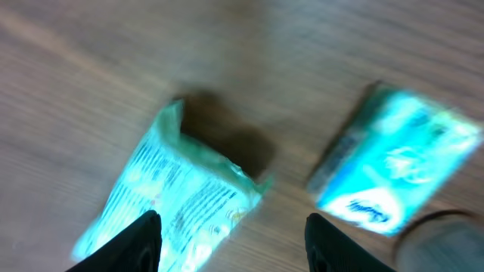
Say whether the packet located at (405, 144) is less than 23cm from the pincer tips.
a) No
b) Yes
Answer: b) Yes
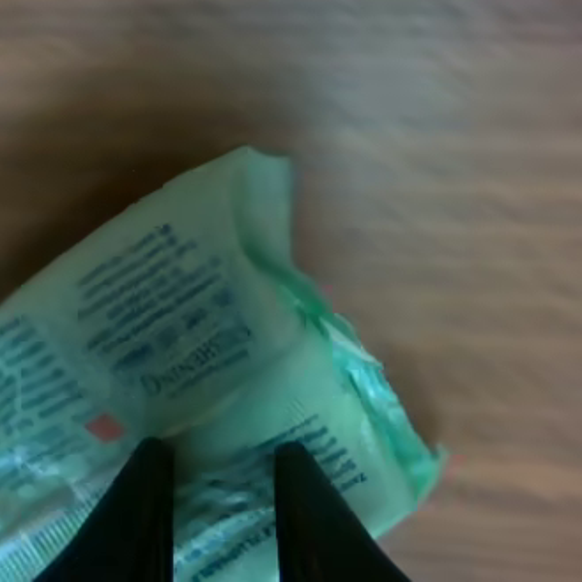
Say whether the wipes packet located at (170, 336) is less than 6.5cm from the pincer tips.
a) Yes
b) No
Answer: a) Yes
